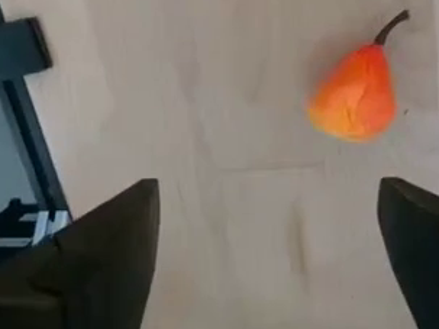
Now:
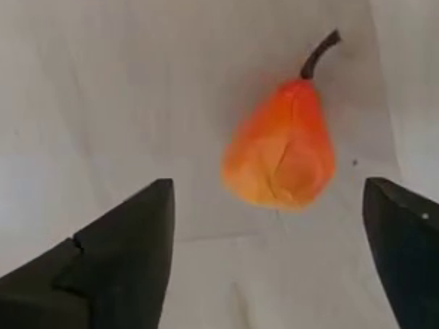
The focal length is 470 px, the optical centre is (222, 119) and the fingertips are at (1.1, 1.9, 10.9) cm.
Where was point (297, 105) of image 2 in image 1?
[371, 63]
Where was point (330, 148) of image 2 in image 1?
[393, 98]
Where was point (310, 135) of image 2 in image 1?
[380, 86]
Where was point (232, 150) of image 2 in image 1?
[320, 91]
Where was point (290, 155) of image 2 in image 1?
[366, 99]
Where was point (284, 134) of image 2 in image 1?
[361, 84]
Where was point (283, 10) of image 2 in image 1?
out of view
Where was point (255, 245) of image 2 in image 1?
[318, 176]
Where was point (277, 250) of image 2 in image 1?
[335, 179]
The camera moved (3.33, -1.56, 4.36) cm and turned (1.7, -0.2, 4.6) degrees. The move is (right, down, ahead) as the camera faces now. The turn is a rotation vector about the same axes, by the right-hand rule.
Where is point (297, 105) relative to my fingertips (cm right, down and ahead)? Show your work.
Same point in image 1: (371, 63)
Lens distortion: small
Without the rotation = (371, 63) rotated by (-1.7, 0.2, -4.6) degrees = (368, 65)
Parallax in x = 368 - 297 = 71 px
Pixels from centre = 368 - 222 = 146 px
Depth = (focal length × move right - pixels from centre × move ahead) / parallax = (470 × 3.33 - 146 × 4.36) / 71 = (1565.1 - 636.56) / 71 = 928.54 / 71 = 13.1 cm
Right of the camera = (x - centre x) × depth / focal length = (297 - 222) × 13.1 / 470 = 2.1 cm
Down from the camera = (y - centre y) × depth / focal length = (105 - 119) × 13.1 / 470 = -0.4 cm
Offset = (right, down, depth) - fingertips = (2.1, -0.4, 13.1) - (1.1, 1.9, 10.9) = (1.0, -2.3, 2.2) cm
Between the fingers? no
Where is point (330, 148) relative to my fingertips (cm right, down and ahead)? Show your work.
Same point in image 1: (393, 98)
Lens distortion: small
Without the rotation = (393, 98) rotated by (-1.7, 0.2, -4.6) degrees = (393, 98)
Parallax in x = 393 - 330 = 63 px
Pixels from centre = 393 - 222 = 171 px
Depth = (focal length × move right - pixels from centre × move ahead) / parallax = (470 × 3.33 - 171 × 4.36) / 63 = (1565.1 - 745.56) / 63 = 819.54 / 63 = 13.0 cm
Right of the camera = (x - centre x) × depth / focal length = (330 - 222) × 13.0 / 470 = 3.0 cm
Down from the camera = (y - centre y) × depth / focal length = (148 - 119) × 13.0 / 470 = 0.8 cm
Offset = (right, down, depth) - fingertips = (3.0, 0.8, 13.0) - (1.1, 1.9, 10.9) = (1.9, -1.1, 2.1) cm
Between the fingers? no
